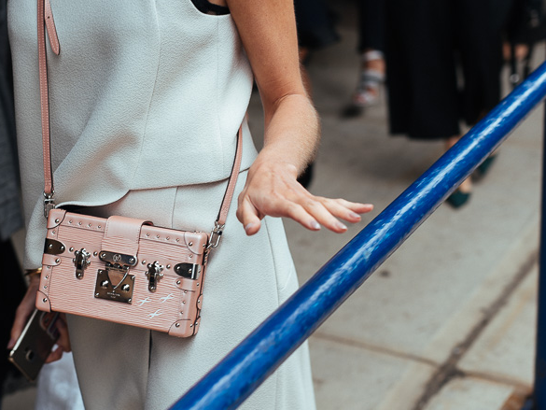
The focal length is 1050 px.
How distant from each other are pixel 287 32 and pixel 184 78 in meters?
0.17

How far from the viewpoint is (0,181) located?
8.73 feet

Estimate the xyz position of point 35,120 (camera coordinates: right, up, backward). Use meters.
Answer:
(-0.37, 0.13, -1.62)

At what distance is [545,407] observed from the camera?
99.2 inches

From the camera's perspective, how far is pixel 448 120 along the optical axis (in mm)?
4459

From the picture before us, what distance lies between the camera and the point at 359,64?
639 centimetres

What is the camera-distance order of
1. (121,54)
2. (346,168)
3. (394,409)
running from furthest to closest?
1. (346,168)
2. (394,409)
3. (121,54)

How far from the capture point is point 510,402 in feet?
8.70

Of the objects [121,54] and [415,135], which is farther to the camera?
[415,135]

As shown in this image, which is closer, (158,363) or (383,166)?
(158,363)

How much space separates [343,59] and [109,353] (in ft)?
16.4

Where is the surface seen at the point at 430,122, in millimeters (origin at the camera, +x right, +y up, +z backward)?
(662, 345, -4455)

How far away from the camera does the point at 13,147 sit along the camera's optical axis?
2.80 m

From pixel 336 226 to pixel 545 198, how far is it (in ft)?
4.39

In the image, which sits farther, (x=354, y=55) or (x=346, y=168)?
(x=354, y=55)

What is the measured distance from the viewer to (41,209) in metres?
1.64

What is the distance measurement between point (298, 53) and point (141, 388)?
0.58m

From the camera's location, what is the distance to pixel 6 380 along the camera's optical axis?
9.06 ft

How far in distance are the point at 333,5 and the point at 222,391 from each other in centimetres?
694

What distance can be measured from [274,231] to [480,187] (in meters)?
3.01

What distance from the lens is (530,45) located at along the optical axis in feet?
14.5

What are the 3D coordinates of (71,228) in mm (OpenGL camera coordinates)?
(-300, -35, -1546)

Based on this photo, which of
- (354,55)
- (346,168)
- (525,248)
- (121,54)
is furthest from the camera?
(354,55)
